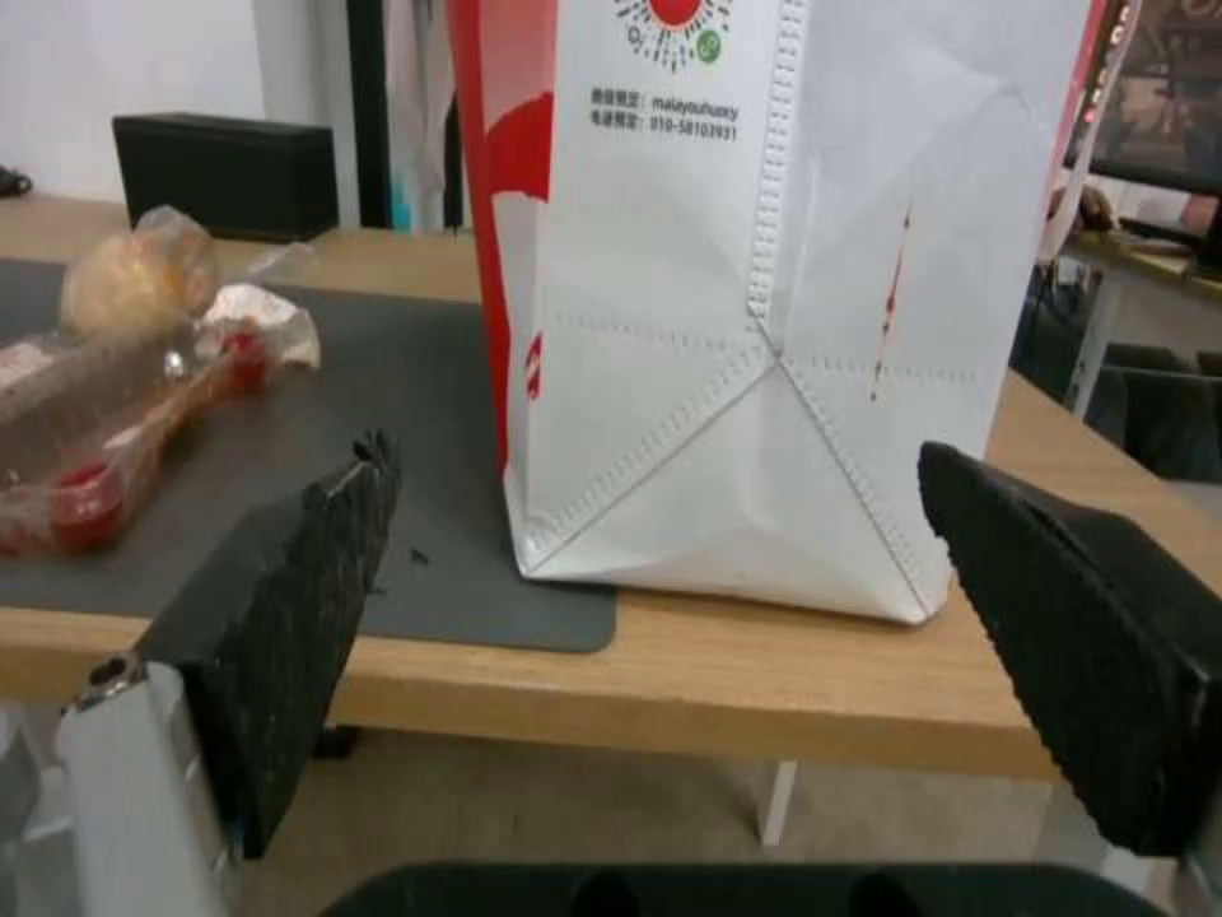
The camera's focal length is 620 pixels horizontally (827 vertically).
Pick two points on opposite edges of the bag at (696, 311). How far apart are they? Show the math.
Physical span ≈ 23.1 cm
Edges: (486, 311), (1018, 311)
Apparent span = 1018 − 486 = 532 px
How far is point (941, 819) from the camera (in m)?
1.201
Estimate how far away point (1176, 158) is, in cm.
99.7
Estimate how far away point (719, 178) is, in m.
0.245
